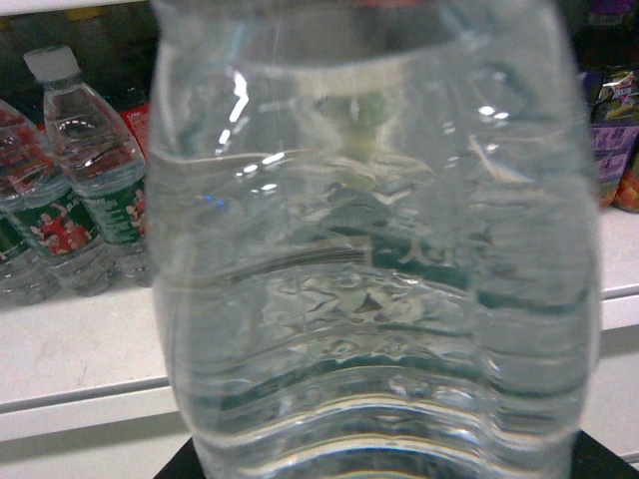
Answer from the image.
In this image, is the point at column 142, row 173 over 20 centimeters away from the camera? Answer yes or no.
yes
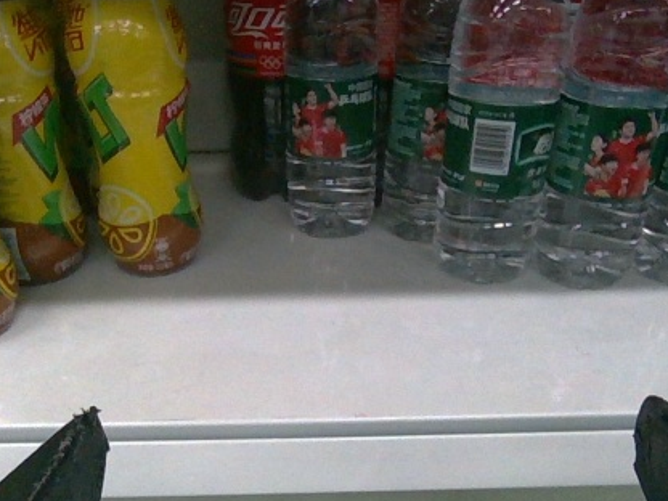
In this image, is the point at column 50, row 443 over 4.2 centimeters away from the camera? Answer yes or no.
yes
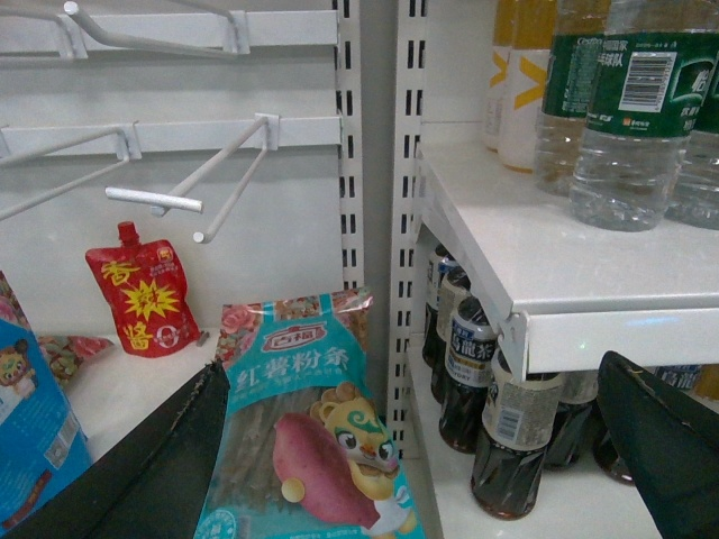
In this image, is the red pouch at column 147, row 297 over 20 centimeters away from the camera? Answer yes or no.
yes
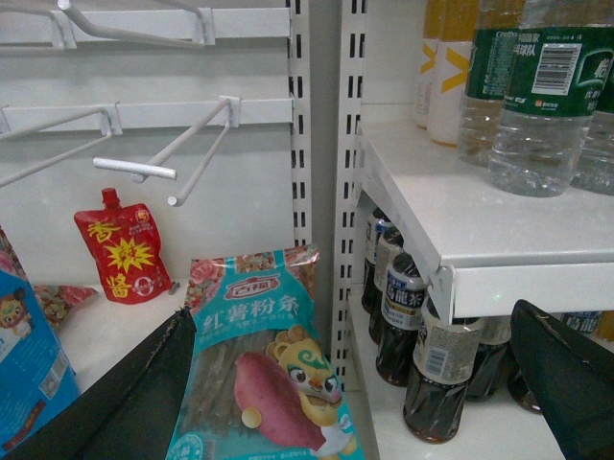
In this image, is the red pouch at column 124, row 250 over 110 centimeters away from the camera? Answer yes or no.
no
